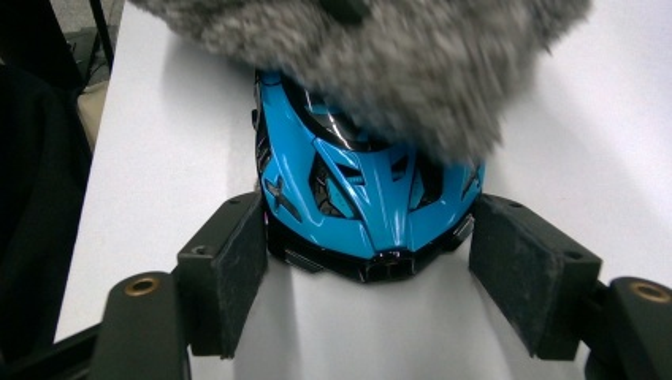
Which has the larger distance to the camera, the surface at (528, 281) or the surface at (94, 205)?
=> the surface at (94, 205)
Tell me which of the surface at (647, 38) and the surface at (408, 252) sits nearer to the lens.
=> the surface at (408, 252)
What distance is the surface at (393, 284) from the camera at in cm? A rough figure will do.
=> 10 cm
